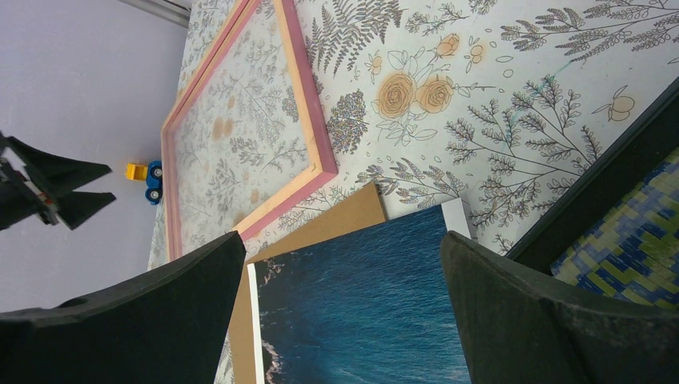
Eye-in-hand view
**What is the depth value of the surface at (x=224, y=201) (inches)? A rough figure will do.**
20 in

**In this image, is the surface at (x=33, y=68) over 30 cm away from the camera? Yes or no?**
yes

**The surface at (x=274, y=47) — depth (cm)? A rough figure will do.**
45 cm

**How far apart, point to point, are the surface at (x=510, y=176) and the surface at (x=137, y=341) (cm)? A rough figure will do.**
22 cm

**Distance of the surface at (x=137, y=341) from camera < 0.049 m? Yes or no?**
no

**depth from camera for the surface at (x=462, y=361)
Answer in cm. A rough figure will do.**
23 cm

